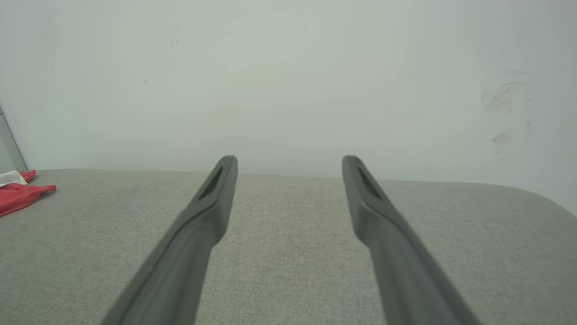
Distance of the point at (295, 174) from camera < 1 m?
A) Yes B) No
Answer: A) Yes
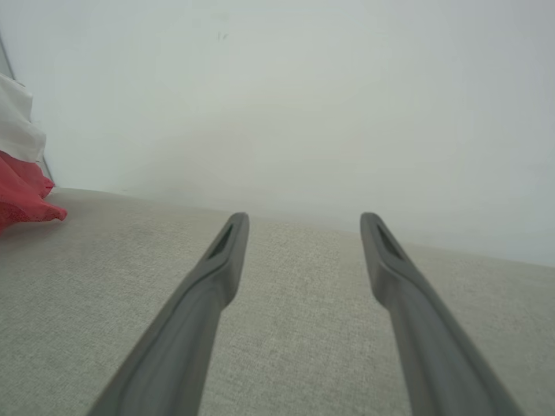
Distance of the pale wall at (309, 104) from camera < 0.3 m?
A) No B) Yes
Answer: A) No
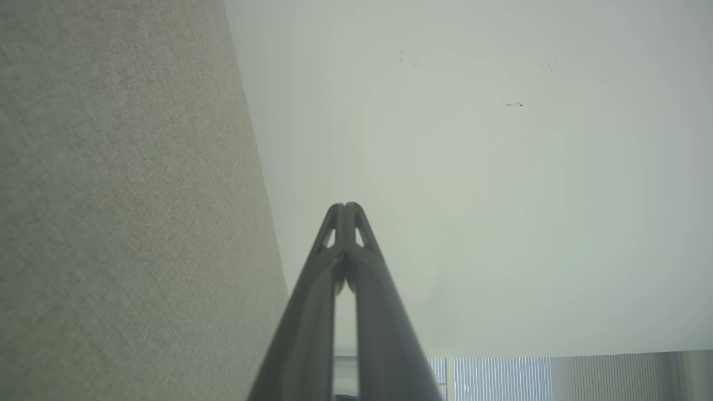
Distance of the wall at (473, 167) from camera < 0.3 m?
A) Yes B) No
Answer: B) No
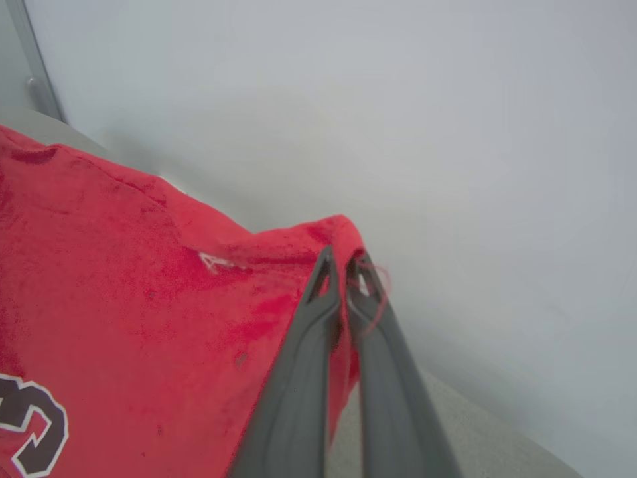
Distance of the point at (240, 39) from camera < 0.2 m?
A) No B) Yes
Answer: A) No
